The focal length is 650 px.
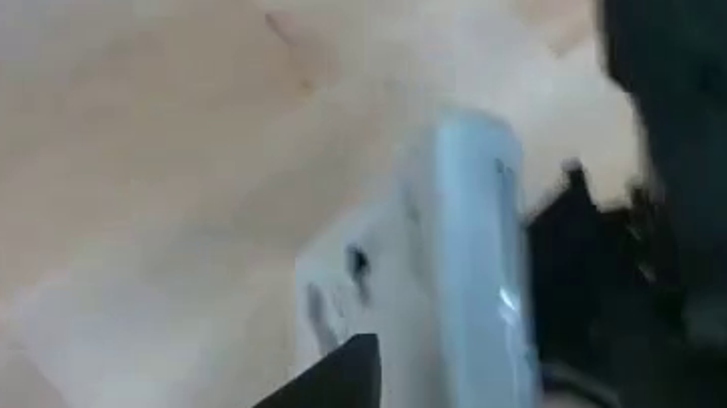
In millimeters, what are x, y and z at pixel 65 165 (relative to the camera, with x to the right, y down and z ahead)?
(-85, -10, 204)

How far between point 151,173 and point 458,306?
118mm

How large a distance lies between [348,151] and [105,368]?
10.1cm

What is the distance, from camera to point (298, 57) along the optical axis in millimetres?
236

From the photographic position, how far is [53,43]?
214 millimetres

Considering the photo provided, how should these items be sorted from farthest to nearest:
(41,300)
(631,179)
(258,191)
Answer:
(631,179) > (258,191) > (41,300)

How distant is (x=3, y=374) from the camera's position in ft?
0.598

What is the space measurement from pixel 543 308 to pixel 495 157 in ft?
0.160

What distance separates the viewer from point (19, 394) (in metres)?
0.182

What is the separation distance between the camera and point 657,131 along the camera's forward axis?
0.099 meters

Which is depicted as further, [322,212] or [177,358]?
[322,212]

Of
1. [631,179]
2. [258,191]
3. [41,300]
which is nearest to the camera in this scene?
[41,300]

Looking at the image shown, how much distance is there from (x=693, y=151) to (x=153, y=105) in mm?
167

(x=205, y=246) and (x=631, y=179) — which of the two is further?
(x=631, y=179)

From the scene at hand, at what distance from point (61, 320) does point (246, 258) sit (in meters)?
0.053

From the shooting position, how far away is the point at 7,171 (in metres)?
0.199

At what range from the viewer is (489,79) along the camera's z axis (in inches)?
10.10

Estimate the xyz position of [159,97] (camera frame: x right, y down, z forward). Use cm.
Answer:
(-6.2, -3.3, 21.8)

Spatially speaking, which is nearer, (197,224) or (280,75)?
(197,224)

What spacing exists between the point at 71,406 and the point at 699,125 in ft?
0.559

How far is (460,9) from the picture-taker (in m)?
0.263

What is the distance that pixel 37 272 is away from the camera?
0.632 ft

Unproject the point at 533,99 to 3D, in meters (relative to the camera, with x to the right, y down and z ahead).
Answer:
(0.068, -0.042, 0.260)
